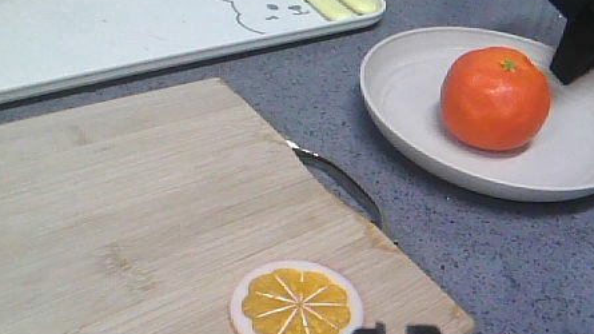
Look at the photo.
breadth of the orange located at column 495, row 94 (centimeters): 7
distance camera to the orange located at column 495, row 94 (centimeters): 41
